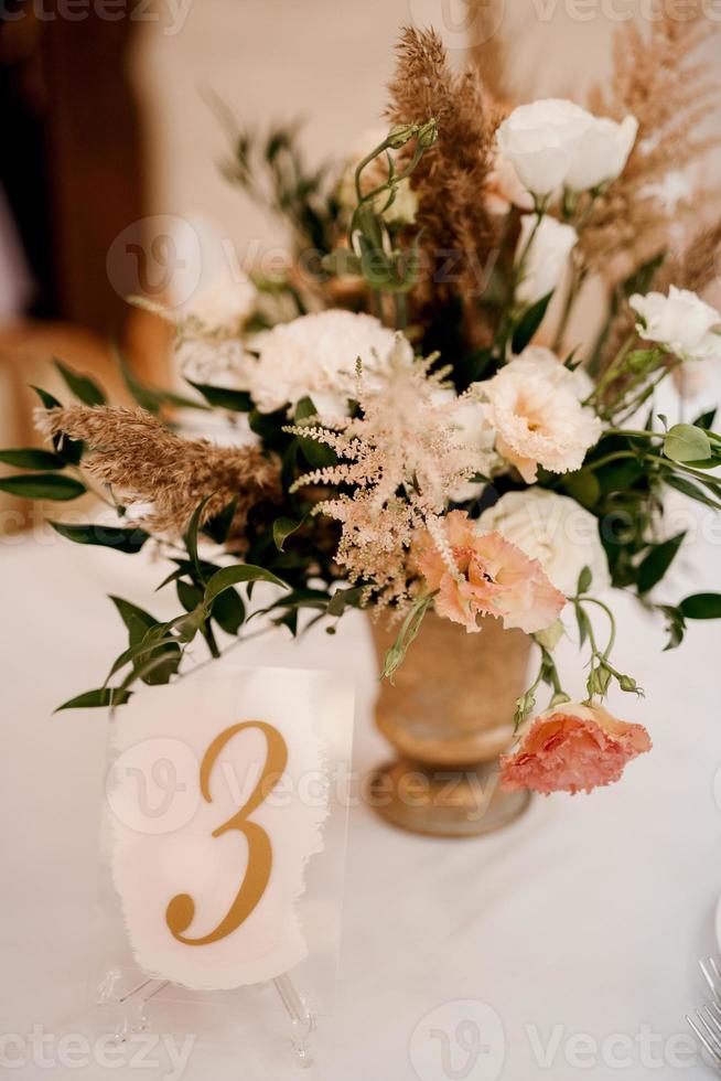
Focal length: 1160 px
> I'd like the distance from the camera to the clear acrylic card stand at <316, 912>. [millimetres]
548 mm.
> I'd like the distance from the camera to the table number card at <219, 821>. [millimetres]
557 mm.
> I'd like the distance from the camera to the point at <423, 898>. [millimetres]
629 mm.
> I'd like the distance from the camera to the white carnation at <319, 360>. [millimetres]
579 mm.
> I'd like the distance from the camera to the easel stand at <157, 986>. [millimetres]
555 mm.
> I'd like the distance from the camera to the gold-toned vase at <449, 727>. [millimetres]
671 mm.
